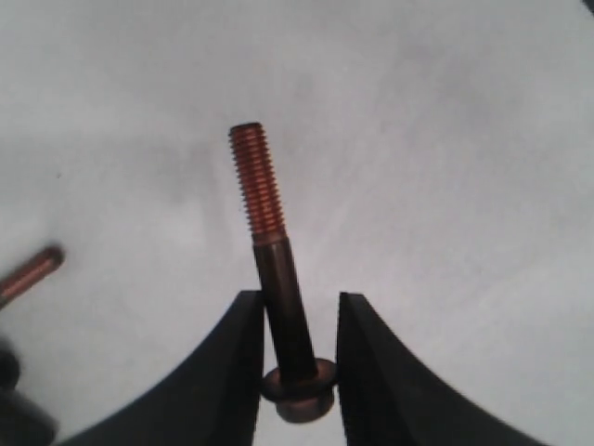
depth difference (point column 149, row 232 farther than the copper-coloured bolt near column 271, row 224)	9 centimeters.
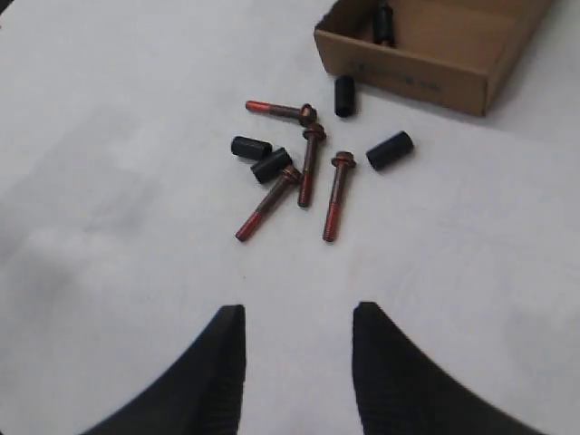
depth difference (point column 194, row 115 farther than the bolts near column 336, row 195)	10 centimeters.
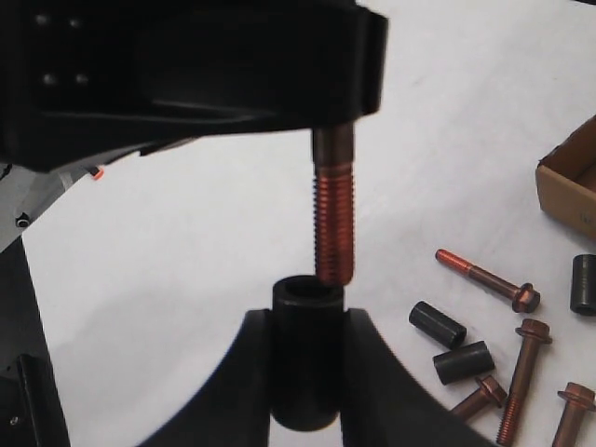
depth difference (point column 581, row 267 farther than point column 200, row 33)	20 centimeters.
